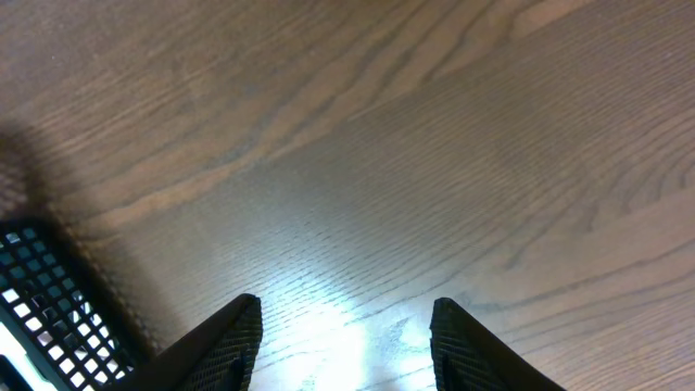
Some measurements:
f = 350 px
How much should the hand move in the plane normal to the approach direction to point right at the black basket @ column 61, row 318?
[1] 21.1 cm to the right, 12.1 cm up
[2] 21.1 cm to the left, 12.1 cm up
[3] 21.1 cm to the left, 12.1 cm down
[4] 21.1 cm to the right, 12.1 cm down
3
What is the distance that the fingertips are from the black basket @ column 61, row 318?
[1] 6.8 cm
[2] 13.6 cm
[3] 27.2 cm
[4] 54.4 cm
3
